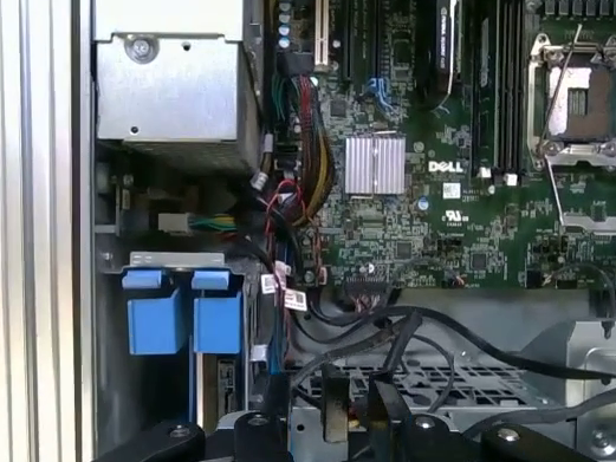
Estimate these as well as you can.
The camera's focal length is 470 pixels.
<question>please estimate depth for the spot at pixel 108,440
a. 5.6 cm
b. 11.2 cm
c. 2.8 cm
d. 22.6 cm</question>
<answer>d. 22.6 cm</answer>
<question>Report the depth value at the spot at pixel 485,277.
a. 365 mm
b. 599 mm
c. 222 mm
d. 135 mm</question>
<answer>a. 365 mm</answer>
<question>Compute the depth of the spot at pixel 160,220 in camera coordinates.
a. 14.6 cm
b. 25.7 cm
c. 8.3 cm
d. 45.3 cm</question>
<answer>b. 25.7 cm</answer>
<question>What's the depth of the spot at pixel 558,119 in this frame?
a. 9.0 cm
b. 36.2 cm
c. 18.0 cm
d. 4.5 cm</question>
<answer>b. 36.2 cm</answer>
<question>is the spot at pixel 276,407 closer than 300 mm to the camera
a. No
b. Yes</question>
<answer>b. Yes</answer>
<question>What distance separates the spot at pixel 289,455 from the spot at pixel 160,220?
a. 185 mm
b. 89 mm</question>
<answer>a. 185 mm</answer>
